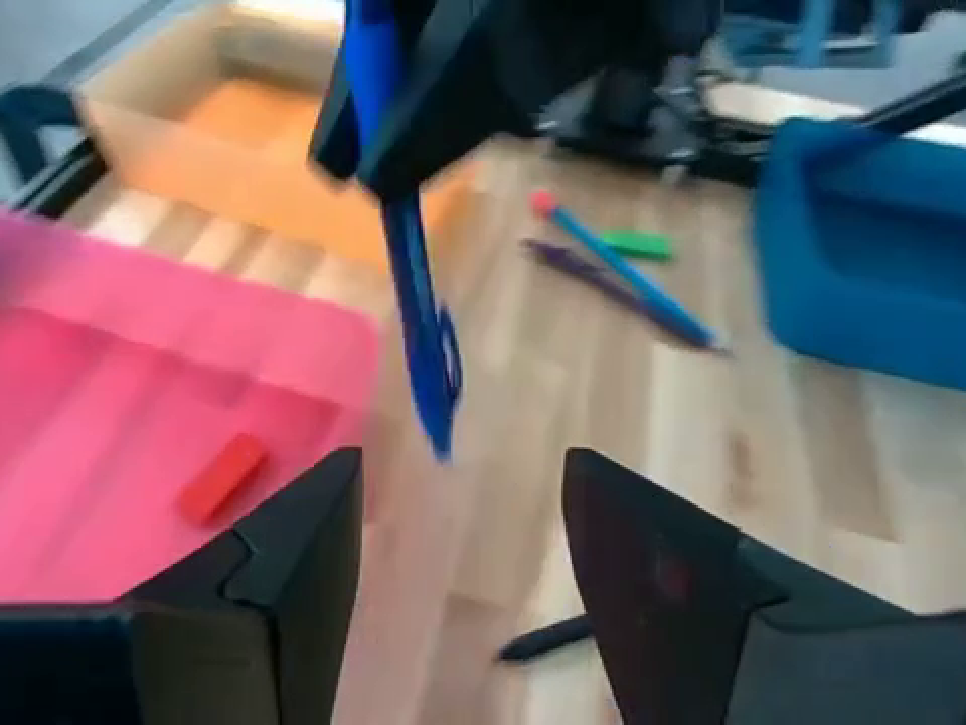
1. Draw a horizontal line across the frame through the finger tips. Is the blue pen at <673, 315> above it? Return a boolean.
true
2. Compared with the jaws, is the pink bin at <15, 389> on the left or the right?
left
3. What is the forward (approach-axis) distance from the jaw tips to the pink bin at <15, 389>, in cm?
23.0 centimetres
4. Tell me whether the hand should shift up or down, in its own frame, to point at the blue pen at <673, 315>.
down
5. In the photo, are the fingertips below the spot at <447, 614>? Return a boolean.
false
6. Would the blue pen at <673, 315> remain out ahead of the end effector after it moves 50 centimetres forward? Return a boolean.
false
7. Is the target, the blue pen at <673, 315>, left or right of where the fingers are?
right
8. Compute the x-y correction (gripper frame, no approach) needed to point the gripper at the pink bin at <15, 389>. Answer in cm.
left by 22.9 centimetres, down by 7.6 centimetres
